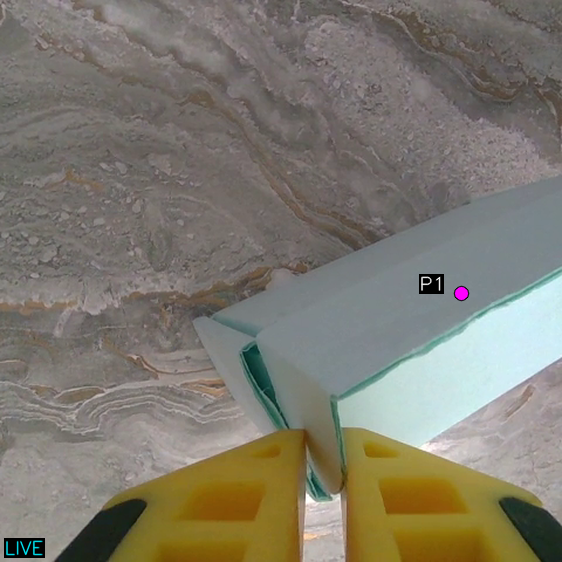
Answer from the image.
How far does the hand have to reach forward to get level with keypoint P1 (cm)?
2.5cm

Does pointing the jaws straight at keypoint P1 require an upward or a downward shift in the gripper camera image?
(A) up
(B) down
(A) up

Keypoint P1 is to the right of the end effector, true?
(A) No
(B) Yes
(B) Yes

